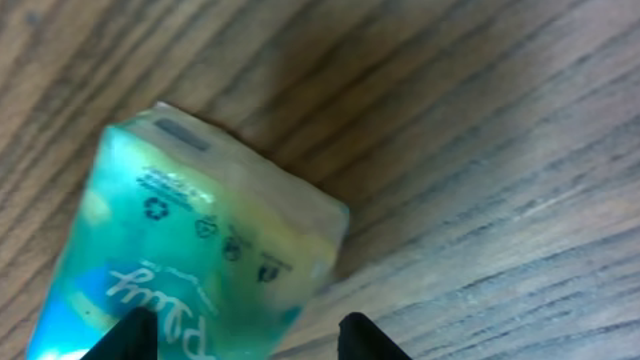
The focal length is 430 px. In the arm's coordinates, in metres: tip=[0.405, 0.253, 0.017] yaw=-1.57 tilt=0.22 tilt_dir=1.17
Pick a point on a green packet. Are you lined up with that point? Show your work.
Green packet: pixel (206, 236)
Where the gripper would land: (258, 332)
Offset right in the picture ≈ -0.009 m
Offset up in the picture ≈ 0.026 m
Picture right, in the arm's axes = (cos(yaw), sin(yaw)) = (cos(-1.57), sin(-1.57)) = (0.001, -1.000)
Picture up, in the arm's axes = (-sin(yaw), cos(yaw)) = (1.000, 0.001)
Move = offset right * picture right + offset up * picture up = -0.009 * (0.001, -1.000) + 0.026 * (1.000, 0.001) = (0.026, 0.009) m
Target = tip + move = (0.405, 0.253) + (0.026, 0.009) = (0.431, 0.262) m
Distance to move = sqrt(0.026^2 + 0.009^2) = 0.028 m
Lined up (within 0.02 m)? 0.028 >= 0.02, so no
